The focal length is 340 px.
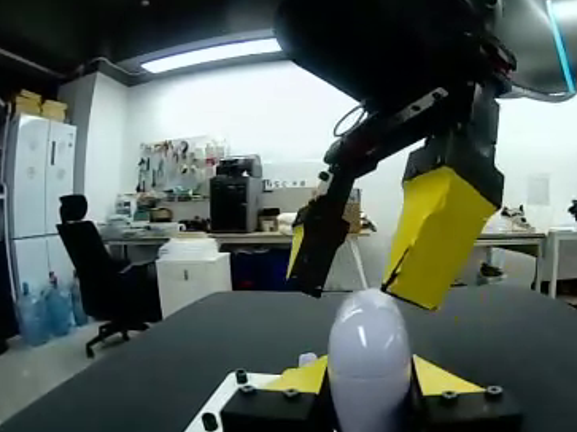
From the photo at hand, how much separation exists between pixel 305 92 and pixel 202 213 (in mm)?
1566

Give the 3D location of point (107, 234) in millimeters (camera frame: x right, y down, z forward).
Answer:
(-1799, 147, 2940)

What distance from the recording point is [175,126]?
3508 millimetres

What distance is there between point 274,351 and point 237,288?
2.550 meters

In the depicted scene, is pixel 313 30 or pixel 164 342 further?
pixel 164 342

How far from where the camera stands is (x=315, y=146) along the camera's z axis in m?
3.132

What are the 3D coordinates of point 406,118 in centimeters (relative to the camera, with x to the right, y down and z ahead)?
(5.7, -5.0, 15.7)

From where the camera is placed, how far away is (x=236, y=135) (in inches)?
130.87

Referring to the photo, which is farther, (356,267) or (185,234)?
(356,267)

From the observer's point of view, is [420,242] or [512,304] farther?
[512,304]

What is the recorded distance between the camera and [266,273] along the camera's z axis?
286.6 centimetres

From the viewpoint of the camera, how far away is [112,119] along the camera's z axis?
136.81 inches

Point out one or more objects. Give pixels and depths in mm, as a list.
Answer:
- pale lavender earbud case [369,359]: 83 mm

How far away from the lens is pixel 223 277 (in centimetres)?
234.1

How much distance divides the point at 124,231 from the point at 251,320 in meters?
2.888

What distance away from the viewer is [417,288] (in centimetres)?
8.9

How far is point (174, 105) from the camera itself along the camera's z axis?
3534mm

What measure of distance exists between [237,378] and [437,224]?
0.903 ft
